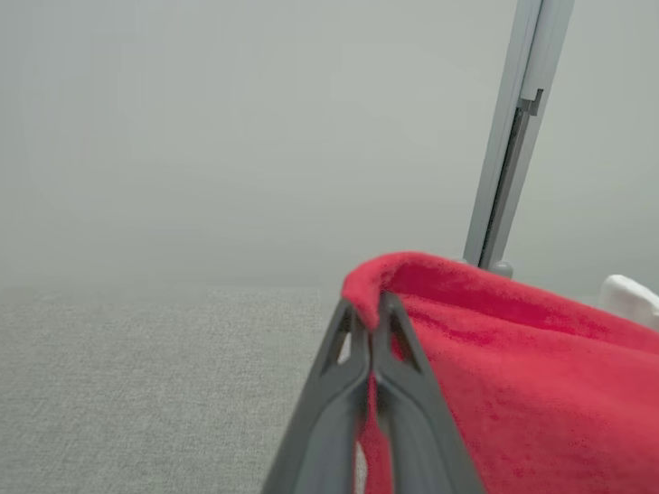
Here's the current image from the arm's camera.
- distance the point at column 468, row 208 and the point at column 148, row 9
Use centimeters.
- 49.4 cm
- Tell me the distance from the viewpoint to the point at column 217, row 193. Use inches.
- 26.0 in
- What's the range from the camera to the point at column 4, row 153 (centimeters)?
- 64.0 cm
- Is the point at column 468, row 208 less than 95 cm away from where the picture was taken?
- yes
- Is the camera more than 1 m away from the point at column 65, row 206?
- no
